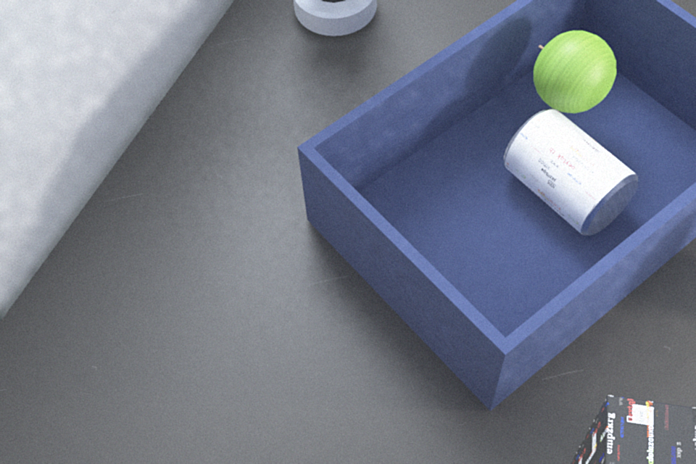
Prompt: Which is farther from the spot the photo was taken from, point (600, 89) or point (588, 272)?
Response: point (600, 89)

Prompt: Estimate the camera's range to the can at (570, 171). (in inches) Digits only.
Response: 33.5

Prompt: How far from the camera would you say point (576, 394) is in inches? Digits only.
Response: 32.0

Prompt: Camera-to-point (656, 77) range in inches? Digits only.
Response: 37.6

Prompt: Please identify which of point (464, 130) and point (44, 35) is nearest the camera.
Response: point (44, 35)

